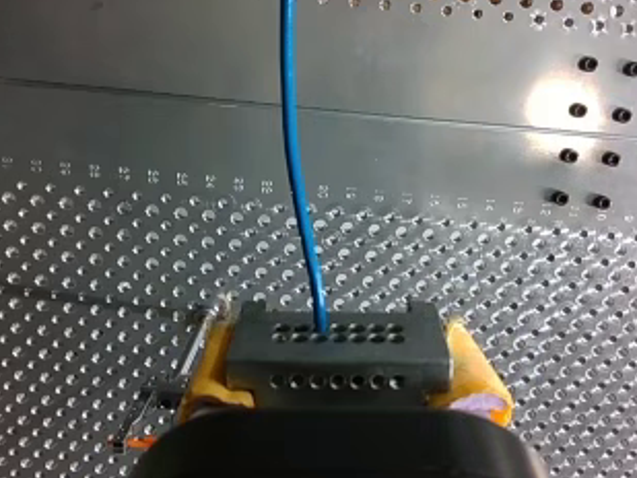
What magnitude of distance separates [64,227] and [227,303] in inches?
5.03

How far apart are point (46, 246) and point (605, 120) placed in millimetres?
402

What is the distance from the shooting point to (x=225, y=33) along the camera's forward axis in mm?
411

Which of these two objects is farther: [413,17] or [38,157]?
[38,157]

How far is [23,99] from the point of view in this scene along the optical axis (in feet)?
1.395

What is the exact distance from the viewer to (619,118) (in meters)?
0.419

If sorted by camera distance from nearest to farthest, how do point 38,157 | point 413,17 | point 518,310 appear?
point 413,17 → point 38,157 → point 518,310

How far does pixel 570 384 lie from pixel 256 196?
28.4cm

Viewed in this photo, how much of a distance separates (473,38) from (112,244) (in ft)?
0.944

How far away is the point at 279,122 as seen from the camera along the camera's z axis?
1.402 ft

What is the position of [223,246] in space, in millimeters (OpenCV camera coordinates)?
(-69, 5, 452)

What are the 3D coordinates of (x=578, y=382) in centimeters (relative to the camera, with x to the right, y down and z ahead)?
(20.4, 11.2, 48.2)

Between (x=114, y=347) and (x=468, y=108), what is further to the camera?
(x=114, y=347)

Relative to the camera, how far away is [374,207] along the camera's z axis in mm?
443

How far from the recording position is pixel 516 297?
0.462 meters

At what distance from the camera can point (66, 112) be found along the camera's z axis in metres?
0.427

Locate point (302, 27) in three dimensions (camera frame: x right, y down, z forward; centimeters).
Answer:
(-1.1, -13.7, 41.0)

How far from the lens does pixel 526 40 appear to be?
16.16 inches

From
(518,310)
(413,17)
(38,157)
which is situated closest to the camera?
(413,17)

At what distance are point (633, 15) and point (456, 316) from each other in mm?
235

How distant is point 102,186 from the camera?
1.447 ft

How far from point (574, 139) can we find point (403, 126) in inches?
4.66

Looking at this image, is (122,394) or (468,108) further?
(122,394)
